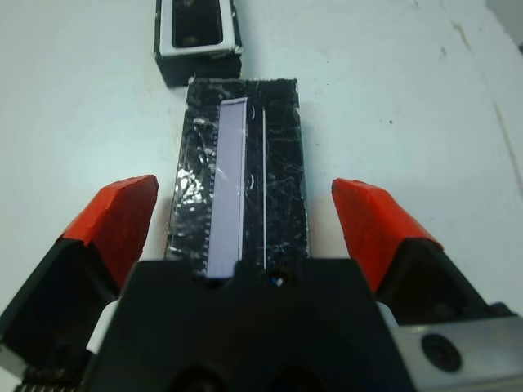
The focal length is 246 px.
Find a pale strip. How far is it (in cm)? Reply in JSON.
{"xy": [227, 180], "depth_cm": 10.4}
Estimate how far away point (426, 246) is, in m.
0.069
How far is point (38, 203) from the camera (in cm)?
13.0
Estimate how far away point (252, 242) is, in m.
0.095
